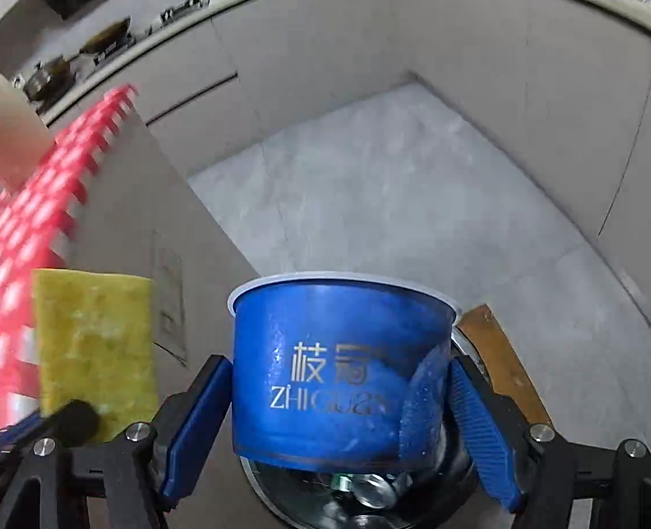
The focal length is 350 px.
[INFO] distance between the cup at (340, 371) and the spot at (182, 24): 173.0 cm.
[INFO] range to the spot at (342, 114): 178.4 cm.
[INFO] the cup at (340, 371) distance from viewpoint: 8.7 cm.
